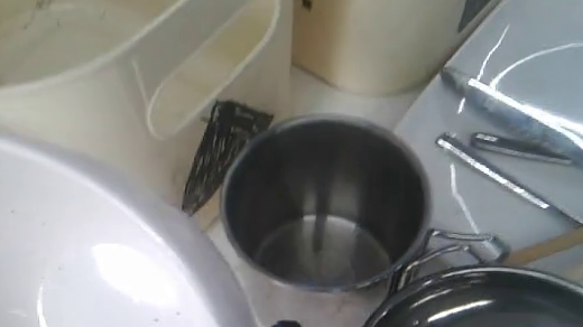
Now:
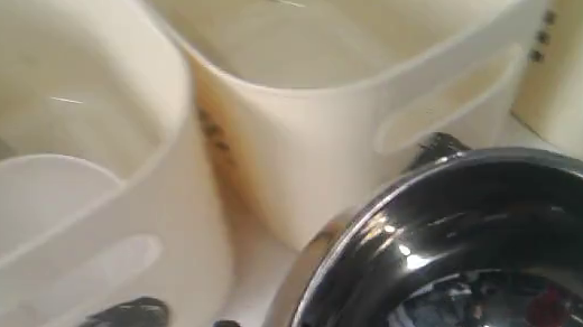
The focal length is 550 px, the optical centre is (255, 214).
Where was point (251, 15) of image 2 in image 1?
[19, 27]
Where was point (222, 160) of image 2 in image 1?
hidden
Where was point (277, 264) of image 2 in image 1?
hidden
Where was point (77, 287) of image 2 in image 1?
out of view
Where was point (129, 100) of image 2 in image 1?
out of view
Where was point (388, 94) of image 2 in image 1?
[135, 66]
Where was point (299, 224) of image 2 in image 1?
hidden
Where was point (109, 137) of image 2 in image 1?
out of view
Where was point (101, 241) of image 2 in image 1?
out of view
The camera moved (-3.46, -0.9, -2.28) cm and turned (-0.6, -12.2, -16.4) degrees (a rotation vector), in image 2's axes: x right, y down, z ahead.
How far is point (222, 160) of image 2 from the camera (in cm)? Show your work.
Same point in image 1: hidden, so can't triangulate
Estimated depth ≈ 31.0 cm
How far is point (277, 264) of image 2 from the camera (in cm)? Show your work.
Same point in image 1: hidden, so can't triangulate
Estimated depth ≈ 32.7 cm
